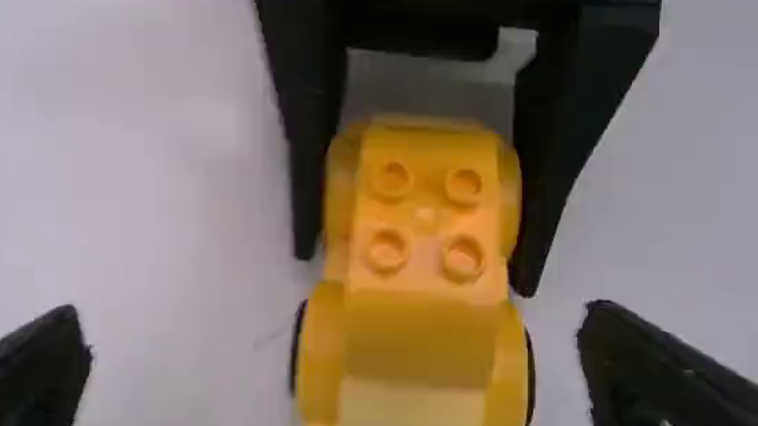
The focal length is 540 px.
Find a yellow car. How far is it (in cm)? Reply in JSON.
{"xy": [428, 278], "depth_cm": 12.3}
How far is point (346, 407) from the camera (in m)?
0.127
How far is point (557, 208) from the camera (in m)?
0.147
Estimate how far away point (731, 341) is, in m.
0.162
